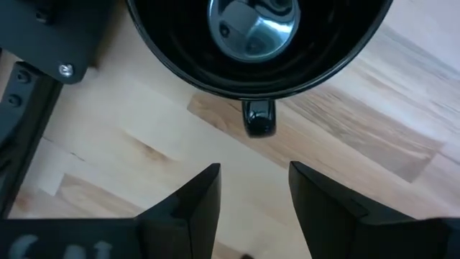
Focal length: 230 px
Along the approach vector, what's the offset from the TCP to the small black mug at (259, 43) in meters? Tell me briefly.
The small black mug at (259, 43): 0.093 meters.
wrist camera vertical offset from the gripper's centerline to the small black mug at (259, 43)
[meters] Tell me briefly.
Should be 0.058 meters up.
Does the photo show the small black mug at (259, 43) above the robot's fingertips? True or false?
True.
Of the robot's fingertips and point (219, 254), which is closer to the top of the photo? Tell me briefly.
The robot's fingertips are closer to the top edge than point (219, 254).
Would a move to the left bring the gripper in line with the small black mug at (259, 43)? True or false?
False.
